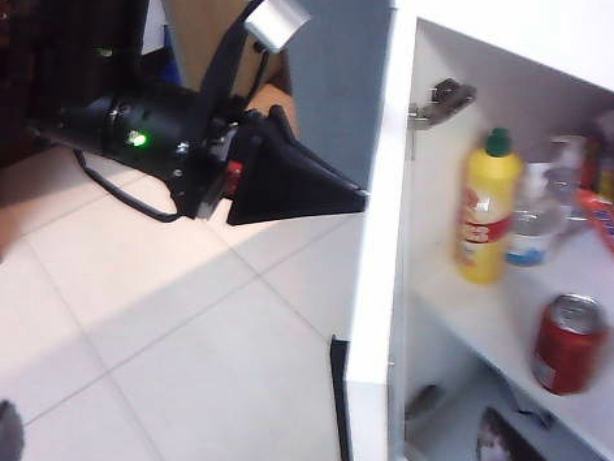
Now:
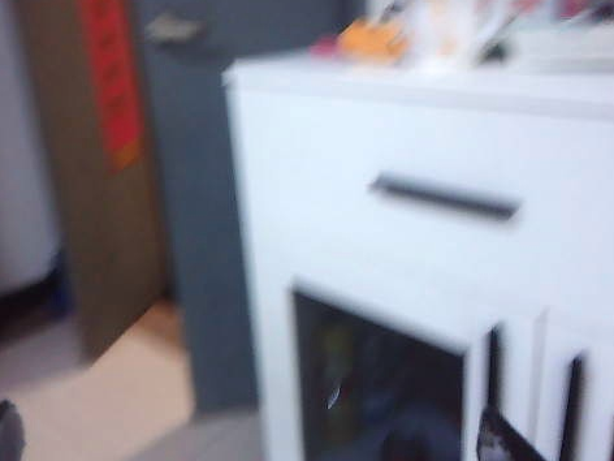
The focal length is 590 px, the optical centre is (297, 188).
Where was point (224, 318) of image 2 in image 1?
[340, 113]
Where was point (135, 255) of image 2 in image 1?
hidden
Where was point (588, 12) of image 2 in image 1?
out of view
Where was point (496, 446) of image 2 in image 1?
on the gripper
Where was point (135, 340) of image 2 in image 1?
hidden
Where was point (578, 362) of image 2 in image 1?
out of view
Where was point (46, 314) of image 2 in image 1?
hidden
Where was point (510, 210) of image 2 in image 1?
out of view
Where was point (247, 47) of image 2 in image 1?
out of view
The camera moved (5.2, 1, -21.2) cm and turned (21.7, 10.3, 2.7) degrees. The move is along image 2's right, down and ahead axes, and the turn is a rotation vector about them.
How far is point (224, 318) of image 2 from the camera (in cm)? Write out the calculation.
Same point in image 1: (340, 113)
Lens distortion: small
With the camera's turn undone = (340, 113) rotated by (-21.7, -10.3, -2.7) degrees = (234, 341)
Shift in y = 341 - 318 = 23 px
Pixels from centre = 341 - 188 = 153 px
Depth = (focal length * move down - pixels from centre * move ahead) / shift = (590 * 1 - 153 * (-21.2)) / 23 = (590 - (-3243.6)) / 23 = 3833.6 / 23 = 166.7 cm
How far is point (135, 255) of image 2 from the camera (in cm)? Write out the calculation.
Same point in image 1: hidden, so can't triangulate
Estimated depth ~ 220.5 cm
